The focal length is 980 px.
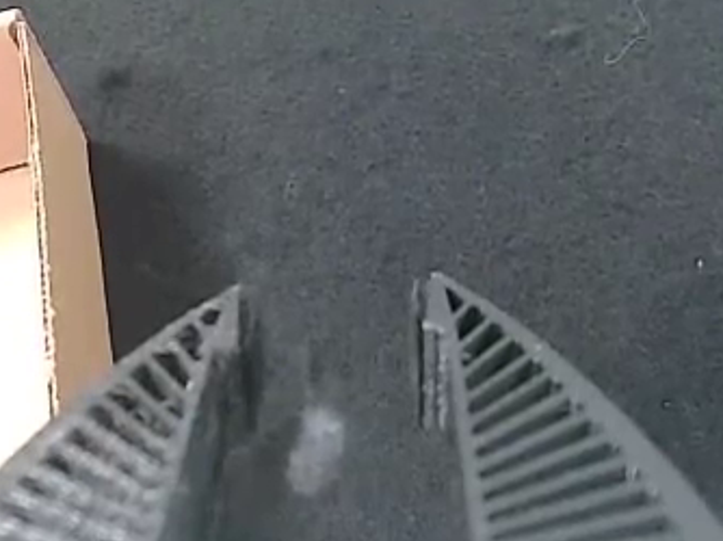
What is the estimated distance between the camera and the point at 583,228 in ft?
0.77

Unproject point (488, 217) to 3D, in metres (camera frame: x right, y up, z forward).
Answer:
(0.031, 0.013, 0.240)

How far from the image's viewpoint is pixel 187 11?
11.51 inches

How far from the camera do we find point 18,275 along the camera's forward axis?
246mm

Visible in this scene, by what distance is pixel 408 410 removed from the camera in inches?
8.61

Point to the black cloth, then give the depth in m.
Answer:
(708, 48), 0.256 m

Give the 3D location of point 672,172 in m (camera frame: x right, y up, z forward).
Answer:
(0.075, 0.024, 0.239)

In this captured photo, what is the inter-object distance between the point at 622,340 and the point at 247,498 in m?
0.09

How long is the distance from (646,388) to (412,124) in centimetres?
9.0

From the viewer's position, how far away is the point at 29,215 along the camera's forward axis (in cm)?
25.5

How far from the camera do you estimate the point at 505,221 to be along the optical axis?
23.8 cm

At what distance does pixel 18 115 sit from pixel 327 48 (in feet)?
0.28

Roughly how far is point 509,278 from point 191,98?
0.348 ft

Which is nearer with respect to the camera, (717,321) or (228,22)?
(717,321)

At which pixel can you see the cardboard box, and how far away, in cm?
[72, 226], 22.2 cm

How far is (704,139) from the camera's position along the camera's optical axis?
0.24 metres

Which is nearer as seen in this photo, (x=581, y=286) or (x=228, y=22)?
(x=581, y=286)

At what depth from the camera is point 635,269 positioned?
0.23 metres
